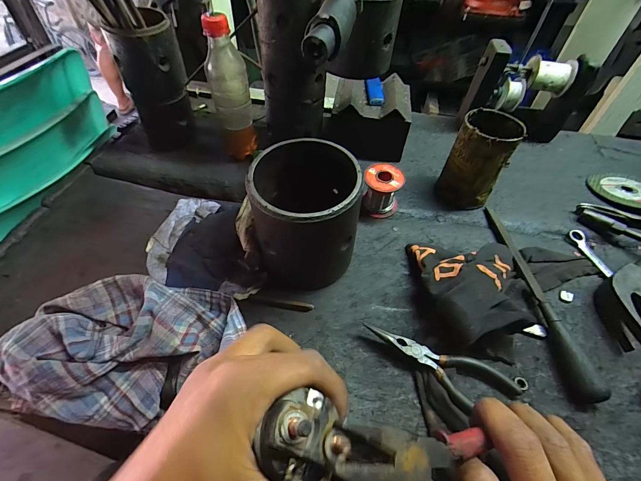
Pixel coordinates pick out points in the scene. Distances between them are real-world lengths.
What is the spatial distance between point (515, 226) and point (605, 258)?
0.11 m

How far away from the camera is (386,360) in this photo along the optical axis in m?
0.32

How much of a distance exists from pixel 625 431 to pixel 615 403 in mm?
24

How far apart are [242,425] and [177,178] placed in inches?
16.51

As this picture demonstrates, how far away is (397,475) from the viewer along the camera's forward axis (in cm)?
16.0

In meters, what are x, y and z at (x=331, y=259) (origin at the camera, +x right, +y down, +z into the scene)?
(0.011, 0.020, 0.331)

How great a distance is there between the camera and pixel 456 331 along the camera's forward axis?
0.989ft

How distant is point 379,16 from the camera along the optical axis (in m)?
0.33

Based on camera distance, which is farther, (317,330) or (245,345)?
(317,330)

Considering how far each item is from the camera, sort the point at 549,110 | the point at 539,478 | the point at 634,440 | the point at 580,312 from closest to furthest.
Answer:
the point at 539,478, the point at 634,440, the point at 580,312, the point at 549,110

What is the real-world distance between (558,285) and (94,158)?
0.67 m

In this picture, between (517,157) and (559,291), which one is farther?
(517,157)

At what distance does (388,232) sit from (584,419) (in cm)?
26.8

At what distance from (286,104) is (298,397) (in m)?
0.39

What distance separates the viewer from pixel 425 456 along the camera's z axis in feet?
0.56

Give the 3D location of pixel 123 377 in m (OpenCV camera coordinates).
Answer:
(-0.181, 0.126, 0.291)

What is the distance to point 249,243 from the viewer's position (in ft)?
1.21

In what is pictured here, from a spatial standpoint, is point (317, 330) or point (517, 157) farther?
point (517, 157)

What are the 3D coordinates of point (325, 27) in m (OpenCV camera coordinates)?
(0.004, -0.153, 0.228)

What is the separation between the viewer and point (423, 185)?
493mm

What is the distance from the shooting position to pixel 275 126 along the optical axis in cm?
48.0

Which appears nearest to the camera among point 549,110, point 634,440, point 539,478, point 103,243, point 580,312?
point 539,478

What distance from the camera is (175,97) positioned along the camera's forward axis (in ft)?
1.52
